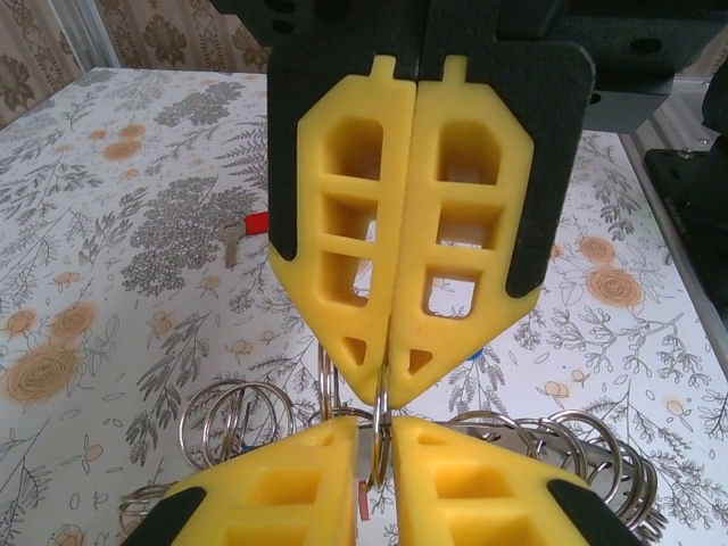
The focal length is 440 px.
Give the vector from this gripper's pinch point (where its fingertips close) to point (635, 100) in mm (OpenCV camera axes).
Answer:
(61, -75, 9)

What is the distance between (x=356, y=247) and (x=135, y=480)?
0.230m

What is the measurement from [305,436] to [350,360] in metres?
0.017

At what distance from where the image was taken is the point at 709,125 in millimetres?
318

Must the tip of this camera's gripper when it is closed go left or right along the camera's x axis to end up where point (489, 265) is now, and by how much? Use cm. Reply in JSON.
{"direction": "right", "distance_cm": 2.0}

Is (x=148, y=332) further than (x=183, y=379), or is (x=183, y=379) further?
(x=148, y=332)

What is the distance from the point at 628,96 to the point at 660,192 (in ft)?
1.197

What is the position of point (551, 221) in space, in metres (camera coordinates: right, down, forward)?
(0.030, -0.009, 0.074)

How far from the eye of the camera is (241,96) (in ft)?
1.857

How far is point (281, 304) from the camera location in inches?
12.71

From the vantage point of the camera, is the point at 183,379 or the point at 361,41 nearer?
the point at 361,41

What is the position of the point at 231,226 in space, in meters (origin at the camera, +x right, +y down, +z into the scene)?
(-0.119, -0.041, 0.385)

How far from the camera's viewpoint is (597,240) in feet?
1.186

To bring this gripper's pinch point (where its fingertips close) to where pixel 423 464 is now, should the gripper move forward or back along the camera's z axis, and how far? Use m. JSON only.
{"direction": "back", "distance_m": 0.023}

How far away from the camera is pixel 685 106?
513 millimetres

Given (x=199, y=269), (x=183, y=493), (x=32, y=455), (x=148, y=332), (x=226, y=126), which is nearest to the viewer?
(x=183, y=493)

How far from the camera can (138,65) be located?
2.288ft

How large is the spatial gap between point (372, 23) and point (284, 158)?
2.7 centimetres

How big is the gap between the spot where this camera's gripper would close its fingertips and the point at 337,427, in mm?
13

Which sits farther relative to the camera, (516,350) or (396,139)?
(516,350)

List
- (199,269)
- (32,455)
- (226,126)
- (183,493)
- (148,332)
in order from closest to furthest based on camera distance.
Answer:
(183,493), (32,455), (148,332), (199,269), (226,126)

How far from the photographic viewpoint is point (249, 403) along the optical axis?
268 millimetres

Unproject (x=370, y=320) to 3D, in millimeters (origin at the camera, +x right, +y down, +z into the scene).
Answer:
(0, 9, 86)

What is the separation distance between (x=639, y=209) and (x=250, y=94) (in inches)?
18.27

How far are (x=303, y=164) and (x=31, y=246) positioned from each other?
0.401 meters

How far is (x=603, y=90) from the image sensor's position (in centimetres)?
10.1

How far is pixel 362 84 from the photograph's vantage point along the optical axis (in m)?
0.074
